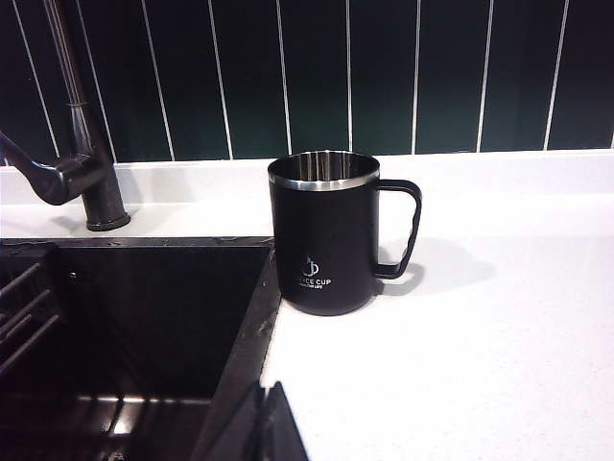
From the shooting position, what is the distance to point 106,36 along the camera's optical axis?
0.515 meters

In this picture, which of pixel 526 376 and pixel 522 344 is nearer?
pixel 526 376

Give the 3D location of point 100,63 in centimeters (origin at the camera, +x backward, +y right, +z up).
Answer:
(-52.9, -25.6, 19.9)

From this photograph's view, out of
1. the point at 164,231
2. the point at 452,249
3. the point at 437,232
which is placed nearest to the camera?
the point at 452,249

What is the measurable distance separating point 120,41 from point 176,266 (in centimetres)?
27.8

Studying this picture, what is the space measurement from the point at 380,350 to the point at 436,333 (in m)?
0.045

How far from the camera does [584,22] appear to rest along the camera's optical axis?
46.8 centimetres

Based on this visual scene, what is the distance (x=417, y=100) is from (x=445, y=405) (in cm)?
36.8

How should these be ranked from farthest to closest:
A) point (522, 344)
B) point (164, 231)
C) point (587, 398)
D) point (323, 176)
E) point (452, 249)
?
point (164, 231) → point (452, 249) → point (323, 176) → point (522, 344) → point (587, 398)

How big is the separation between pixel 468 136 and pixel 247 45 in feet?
0.928

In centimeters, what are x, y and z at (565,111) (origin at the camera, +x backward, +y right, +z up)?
(-50.9, 29.4, 13.6)

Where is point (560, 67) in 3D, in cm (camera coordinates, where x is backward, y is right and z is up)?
(-48.9, 27.7, 18.0)

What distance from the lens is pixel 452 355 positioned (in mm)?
292

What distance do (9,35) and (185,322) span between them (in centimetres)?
40.6

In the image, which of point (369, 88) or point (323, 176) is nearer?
point (323, 176)

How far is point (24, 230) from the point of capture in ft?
1.697

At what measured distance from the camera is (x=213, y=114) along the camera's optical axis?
0.544 metres

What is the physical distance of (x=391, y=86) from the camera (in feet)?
1.680

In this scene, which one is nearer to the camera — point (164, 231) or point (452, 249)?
point (452, 249)

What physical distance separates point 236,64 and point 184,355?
0.345 m

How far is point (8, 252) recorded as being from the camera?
1.487 ft

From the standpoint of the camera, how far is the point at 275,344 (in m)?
0.313

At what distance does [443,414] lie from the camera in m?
0.249
